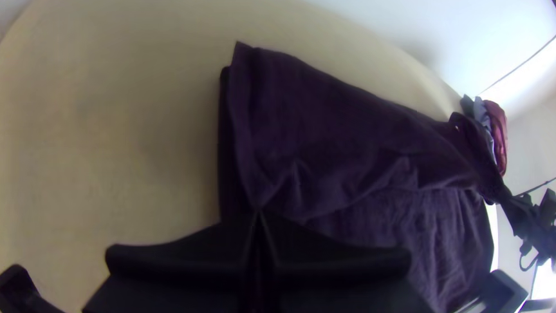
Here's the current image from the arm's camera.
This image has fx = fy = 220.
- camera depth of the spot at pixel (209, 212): 5.5 inches
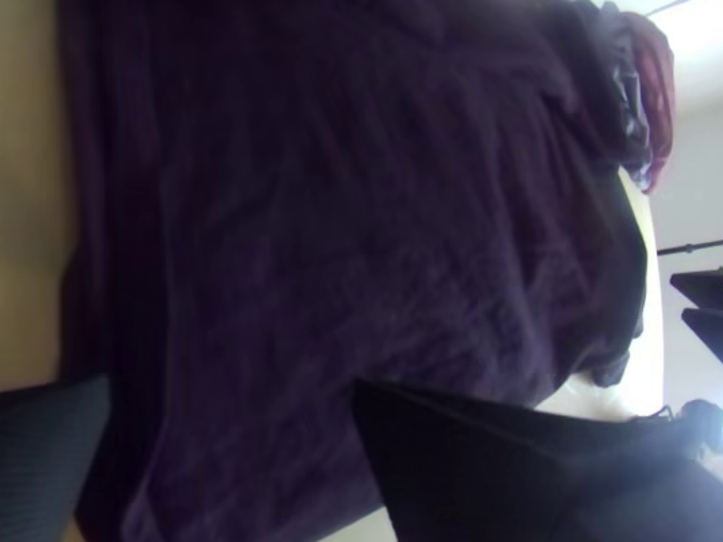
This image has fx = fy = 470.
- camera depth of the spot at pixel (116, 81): 5.4 inches
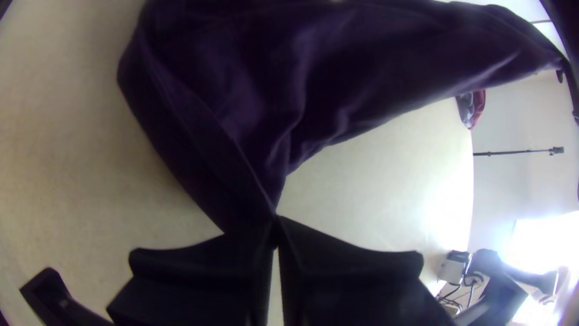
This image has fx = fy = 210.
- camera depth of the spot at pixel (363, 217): 7.4 inches
